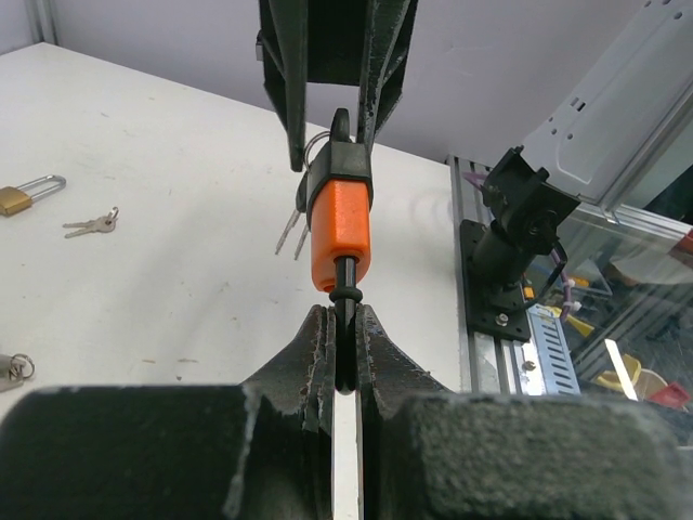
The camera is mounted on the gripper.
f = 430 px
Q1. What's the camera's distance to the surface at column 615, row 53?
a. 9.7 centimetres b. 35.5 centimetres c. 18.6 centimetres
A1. b.

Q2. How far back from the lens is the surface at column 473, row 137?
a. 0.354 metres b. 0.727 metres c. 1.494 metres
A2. b.

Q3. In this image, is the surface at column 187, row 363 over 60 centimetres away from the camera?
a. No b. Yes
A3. a.

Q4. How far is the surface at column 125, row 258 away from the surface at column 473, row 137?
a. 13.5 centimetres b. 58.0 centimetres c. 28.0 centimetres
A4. b.

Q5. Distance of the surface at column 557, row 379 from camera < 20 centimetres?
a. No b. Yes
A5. a.

